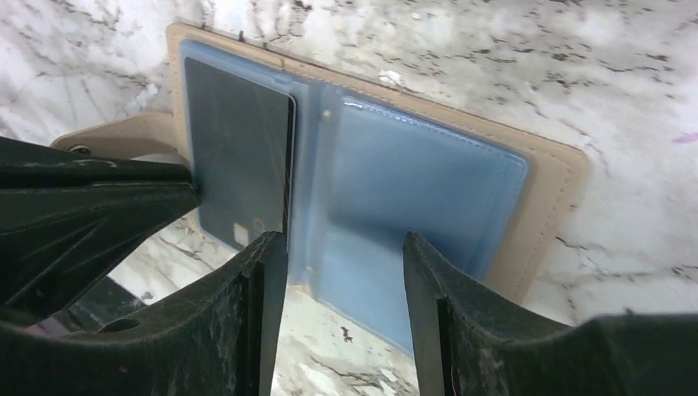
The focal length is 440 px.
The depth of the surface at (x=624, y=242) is 120 millimeters.
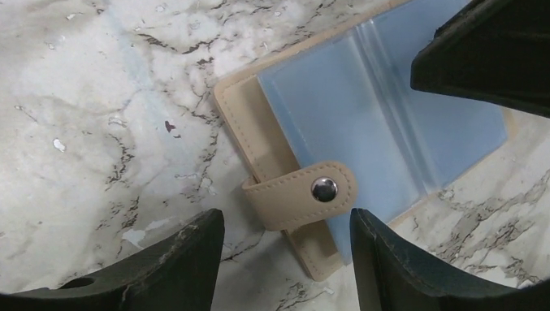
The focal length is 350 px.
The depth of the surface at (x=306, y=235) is 164 millimeters.
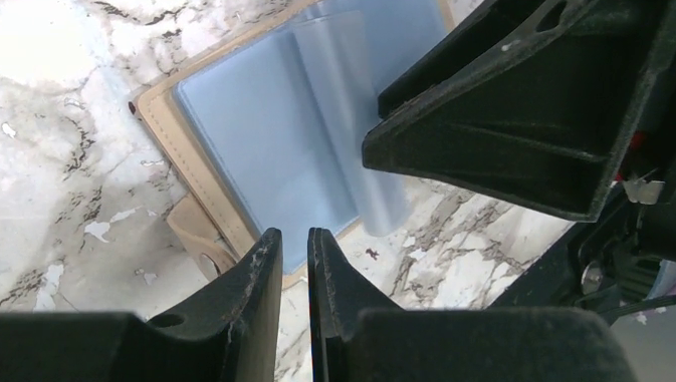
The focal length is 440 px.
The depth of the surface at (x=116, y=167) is 155 millimeters.
